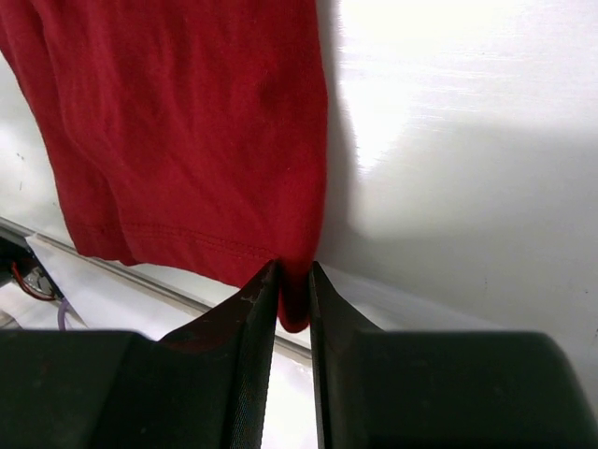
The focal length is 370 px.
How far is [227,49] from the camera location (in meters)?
0.11

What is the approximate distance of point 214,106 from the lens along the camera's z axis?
0.12 m

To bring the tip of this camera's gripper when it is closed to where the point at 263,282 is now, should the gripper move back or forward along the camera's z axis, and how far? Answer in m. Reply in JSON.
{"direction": "back", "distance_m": 0.031}

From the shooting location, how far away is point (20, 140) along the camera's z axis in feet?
0.84

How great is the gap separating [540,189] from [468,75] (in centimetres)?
3.5

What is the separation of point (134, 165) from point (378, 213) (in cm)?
10.6

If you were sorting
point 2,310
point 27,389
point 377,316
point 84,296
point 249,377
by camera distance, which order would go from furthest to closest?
point 2,310 > point 84,296 > point 377,316 > point 249,377 > point 27,389

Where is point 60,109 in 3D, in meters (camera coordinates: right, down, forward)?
(-0.116, -0.053, 0.170)

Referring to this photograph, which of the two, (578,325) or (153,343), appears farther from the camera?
(578,325)

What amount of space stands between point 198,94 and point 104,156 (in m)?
0.07

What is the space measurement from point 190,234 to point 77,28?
0.300 ft

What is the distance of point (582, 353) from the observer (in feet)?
0.37

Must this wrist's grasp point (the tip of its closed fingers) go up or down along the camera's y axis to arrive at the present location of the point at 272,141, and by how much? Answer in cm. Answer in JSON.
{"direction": "up", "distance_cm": 4.5}

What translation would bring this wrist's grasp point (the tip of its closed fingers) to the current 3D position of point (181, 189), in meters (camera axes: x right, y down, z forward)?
(-0.048, -0.033, 0.007)

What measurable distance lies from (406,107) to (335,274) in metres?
0.08

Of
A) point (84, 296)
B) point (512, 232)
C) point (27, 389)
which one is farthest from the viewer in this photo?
point (84, 296)

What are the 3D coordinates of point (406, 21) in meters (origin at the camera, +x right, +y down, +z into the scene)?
(0.025, -0.051, 0.092)

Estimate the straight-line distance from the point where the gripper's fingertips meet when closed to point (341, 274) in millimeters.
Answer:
20

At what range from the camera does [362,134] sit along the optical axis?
0.376 feet

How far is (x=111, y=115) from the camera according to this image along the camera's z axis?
0.14 m

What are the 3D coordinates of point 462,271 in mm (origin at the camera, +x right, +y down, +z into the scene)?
(51, 17, 121)

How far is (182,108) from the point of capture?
0.13m

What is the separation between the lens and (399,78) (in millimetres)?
100

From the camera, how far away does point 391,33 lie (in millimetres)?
95

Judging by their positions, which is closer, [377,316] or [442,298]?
[442,298]

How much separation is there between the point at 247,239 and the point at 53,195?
20.9 cm

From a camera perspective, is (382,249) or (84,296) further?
(84,296)
